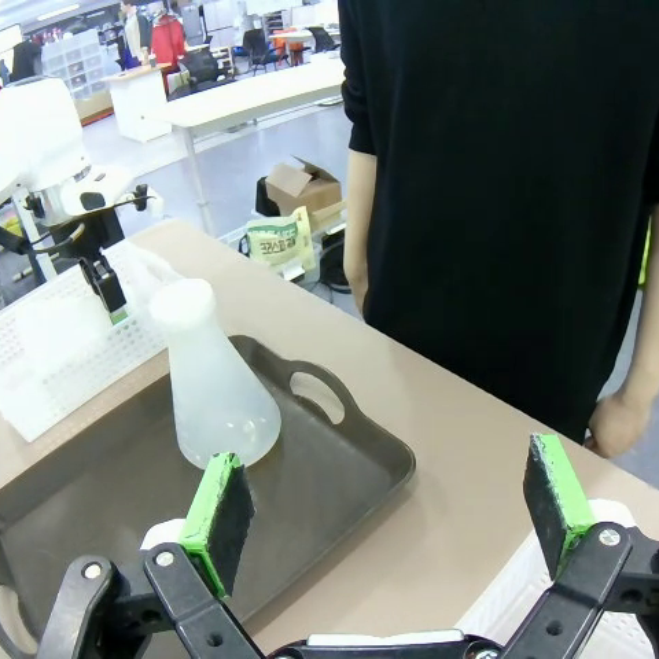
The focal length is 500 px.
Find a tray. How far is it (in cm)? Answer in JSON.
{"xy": [120, 479], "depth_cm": 43.9}
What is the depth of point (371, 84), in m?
0.476
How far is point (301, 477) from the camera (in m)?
0.438
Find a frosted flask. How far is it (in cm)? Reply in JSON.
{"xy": [227, 411], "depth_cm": 41.3}
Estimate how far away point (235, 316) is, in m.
0.640
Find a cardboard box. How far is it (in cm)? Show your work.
Position in the image: (309, 186)
Opposite edges: (270, 197), (332, 176)
Size in pixels = sqrt((332 - 270)^2 + (197 - 176)^2) = 65 px
True size: about 31.7 cm
Distance = focal length * true size / size in pixels = 500 * 31.7 / 65 = 243.8 cm
